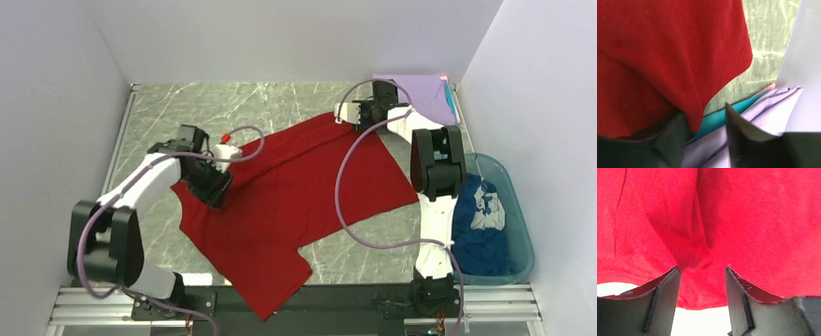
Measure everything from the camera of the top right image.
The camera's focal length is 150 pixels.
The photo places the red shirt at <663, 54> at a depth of 10.3 centimetres.
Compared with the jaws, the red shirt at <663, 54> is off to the left.
